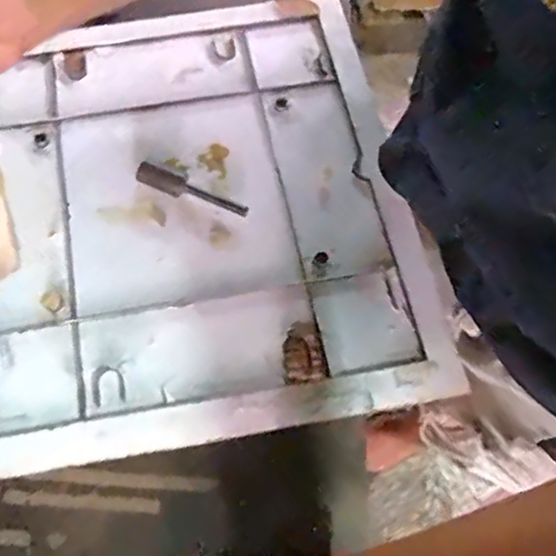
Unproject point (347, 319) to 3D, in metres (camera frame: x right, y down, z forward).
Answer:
(0.046, 0.026, 0.452)

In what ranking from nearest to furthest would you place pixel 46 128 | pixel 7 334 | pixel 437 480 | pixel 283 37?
pixel 7 334 → pixel 46 128 → pixel 283 37 → pixel 437 480

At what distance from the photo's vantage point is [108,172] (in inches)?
18.21

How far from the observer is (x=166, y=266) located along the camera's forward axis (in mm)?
446

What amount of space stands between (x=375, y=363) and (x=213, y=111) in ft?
0.72

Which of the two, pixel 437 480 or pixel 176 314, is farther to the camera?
pixel 437 480

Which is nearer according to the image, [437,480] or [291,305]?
[291,305]

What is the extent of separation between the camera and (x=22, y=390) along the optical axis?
411mm

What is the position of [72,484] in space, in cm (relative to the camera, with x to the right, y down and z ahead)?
(-13.3, 13.1, 41.7)

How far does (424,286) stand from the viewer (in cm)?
46.1

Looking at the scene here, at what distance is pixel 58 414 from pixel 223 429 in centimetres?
10.7

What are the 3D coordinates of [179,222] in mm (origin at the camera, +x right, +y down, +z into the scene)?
(-71, -41, 453)

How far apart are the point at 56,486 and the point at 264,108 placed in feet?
1.01

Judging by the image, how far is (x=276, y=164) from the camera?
1.569ft

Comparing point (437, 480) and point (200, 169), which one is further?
point (437, 480)

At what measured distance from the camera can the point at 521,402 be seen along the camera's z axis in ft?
1.62

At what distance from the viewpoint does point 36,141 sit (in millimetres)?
459

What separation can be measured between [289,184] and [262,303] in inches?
3.67

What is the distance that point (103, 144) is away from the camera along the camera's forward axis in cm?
47.0

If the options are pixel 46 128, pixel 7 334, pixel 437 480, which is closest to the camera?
pixel 7 334

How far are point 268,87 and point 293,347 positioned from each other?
0.21 meters

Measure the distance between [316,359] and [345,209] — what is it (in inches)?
4.45

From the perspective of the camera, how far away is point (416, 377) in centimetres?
44.5
